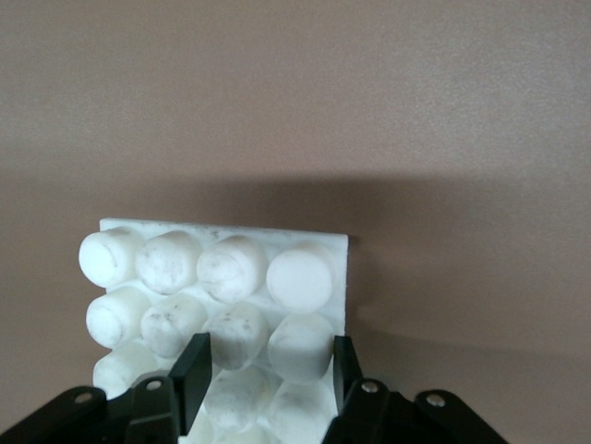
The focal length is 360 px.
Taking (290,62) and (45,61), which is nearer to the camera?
(290,62)

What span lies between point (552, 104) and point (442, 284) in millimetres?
78

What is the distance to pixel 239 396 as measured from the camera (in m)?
0.153

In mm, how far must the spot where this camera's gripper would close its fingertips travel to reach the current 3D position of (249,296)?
28

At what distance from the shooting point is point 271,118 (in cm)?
15.8

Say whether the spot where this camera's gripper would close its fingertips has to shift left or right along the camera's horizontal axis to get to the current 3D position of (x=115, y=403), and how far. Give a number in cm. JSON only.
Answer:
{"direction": "left", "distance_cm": 4.7}

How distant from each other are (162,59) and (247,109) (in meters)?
0.049

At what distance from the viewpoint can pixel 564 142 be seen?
0.128 m

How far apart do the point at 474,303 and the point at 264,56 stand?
0.136 metres

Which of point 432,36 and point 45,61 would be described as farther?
point 45,61

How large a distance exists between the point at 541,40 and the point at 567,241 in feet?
0.241

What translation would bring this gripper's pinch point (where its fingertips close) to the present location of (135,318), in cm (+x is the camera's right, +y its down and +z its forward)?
(-6.9, -1.3, 1.0)

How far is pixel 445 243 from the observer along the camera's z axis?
14.5cm

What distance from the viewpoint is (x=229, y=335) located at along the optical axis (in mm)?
154

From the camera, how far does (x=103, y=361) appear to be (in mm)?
165

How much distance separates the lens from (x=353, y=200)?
0.512 ft

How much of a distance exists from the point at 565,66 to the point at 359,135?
2.94 inches

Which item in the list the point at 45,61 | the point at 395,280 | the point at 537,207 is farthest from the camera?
the point at 45,61

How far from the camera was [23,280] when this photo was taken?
0.717 ft

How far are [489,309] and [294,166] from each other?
0.101 m

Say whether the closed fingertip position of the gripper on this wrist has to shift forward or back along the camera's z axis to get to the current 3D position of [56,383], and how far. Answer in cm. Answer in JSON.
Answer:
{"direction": "forward", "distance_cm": 6.3}

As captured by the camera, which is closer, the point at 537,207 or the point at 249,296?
the point at 537,207

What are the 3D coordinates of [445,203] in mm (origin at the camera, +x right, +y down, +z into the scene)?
(59, -8, 143)

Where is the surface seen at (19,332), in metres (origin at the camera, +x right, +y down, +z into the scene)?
(-0.179, 0.070, 0.228)

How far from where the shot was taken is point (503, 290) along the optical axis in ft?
0.466

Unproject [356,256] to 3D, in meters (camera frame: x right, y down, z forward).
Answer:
(0.026, 0.015, 0.160)

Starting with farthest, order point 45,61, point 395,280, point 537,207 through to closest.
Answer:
point 45,61 > point 395,280 > point 537,207
